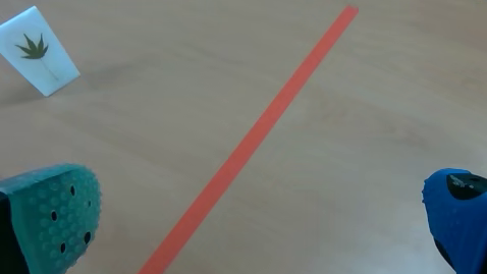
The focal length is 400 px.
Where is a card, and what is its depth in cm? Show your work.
Position in the image: (24, 40)
Edges: (11, 19), (57, 89)
Apparent size = √((57 - 11)² + (89 - 19)²) = 84 px
Physical size ≈ 9.1 cm
Depth = focal length × physical size / apparent size = 400 × 9.1 / 84 = 43.3 cm
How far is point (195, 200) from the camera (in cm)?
38.7
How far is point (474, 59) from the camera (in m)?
0.484
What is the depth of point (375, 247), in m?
0.353
